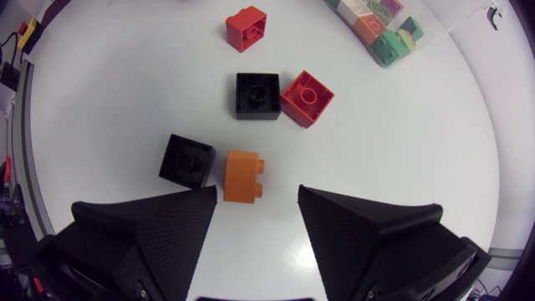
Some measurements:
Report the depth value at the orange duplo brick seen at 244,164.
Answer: 11.5 cm
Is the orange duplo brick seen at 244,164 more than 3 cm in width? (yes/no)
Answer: No
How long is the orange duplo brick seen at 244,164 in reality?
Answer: 3.0 cm
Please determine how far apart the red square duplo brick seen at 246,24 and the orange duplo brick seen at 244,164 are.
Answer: 11.1 cm
